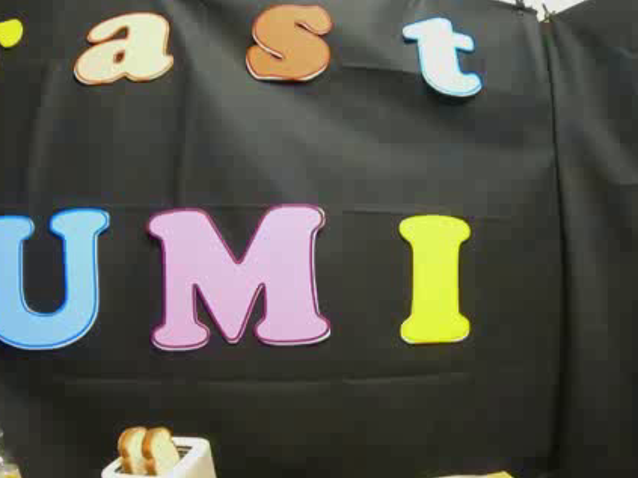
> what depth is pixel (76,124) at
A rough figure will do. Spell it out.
Nine hundred thirty-five millimetres
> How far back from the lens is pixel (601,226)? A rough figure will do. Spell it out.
One thousand one hundred millimetres
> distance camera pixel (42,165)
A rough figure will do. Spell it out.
Nine hundred three millimetres
